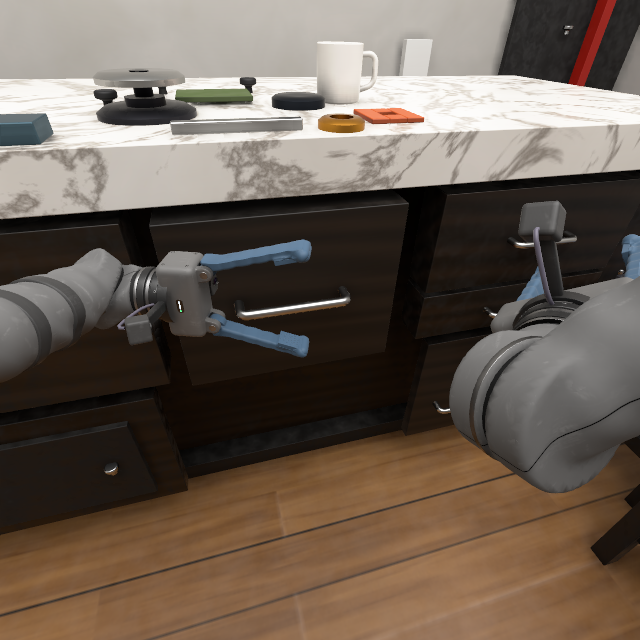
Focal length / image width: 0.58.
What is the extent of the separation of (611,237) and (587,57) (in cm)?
173.7

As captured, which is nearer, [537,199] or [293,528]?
[537,199]

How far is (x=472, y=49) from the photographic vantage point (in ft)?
6.162

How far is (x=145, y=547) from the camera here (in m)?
0.969

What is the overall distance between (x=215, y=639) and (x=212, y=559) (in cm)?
16.2

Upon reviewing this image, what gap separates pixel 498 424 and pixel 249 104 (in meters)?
0.729

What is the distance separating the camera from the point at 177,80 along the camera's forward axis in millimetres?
567

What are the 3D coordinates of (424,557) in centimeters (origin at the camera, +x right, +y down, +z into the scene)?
(26.5, 60.1, 96.3)

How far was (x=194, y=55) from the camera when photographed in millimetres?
1605

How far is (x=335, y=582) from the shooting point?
0.916m

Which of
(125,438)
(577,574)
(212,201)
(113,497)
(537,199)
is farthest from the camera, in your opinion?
(577,574)

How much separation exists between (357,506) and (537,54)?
2274mm

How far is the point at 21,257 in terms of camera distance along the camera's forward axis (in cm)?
51.5

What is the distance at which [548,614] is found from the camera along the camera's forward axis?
0.873 m

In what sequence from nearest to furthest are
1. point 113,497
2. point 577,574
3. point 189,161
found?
point 189,161
point 113,497
point 577,574

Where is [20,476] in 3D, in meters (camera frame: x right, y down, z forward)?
(-0.594, 0.310, 0.754)

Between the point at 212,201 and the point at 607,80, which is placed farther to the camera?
the point at 607,80

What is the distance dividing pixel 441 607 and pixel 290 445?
1.774ft

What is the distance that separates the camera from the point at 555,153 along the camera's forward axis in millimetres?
634

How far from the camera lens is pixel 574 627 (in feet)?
2.806

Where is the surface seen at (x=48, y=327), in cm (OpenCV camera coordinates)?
(-23.7, 0.7, 33.2)

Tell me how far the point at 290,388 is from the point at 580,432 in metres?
0.928

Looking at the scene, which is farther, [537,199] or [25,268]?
[537,199]
